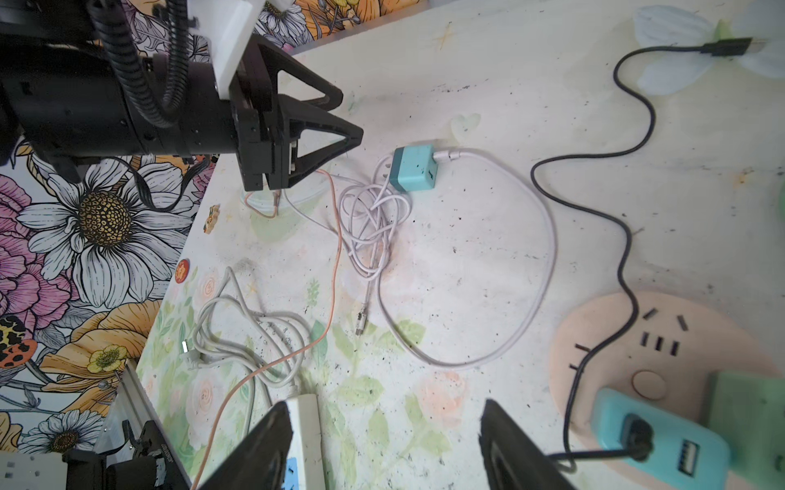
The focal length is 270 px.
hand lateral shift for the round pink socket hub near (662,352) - 15.9 centimeters right
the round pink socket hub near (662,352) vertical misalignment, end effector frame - 2.6 centimeters down
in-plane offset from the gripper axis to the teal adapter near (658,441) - 11.8 centimeters right, then 3.0 centimeters down
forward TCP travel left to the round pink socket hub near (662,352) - 5.3 centimeters
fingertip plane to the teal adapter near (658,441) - 0.9 centimeters
